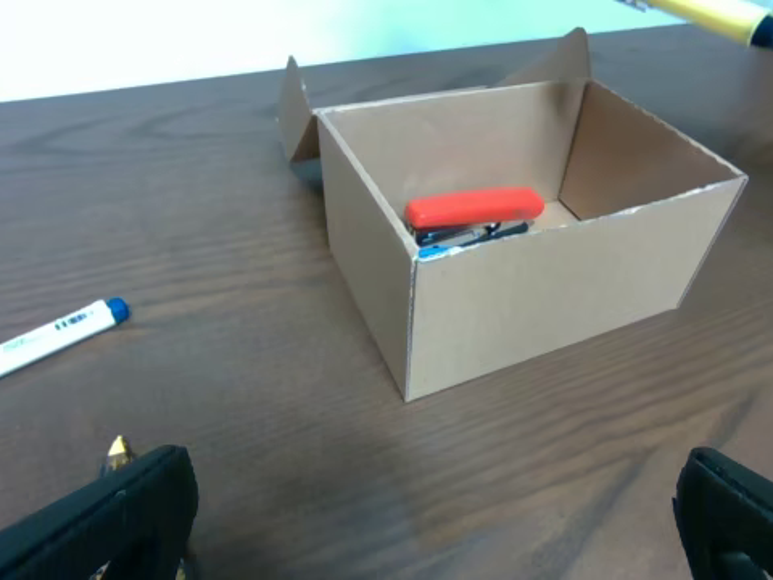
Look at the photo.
I need to line up with the cardboard box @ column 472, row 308. How far sideways?
1.9 centimeters to the right
How far forward along the gripper's pointing direction does the yellow highlighter sit relative to the gripper's fingertips?
about 17.9 centimeters
Up or down relative to the camera picture to get the arm pointing at the yellow highlighter?
up
how much further forward from fingertips to the cardboard box
about 14.0 centimeters
Give the lateral move that would center the gripper on the yellow highlighter.
13.6 centimeters to the right
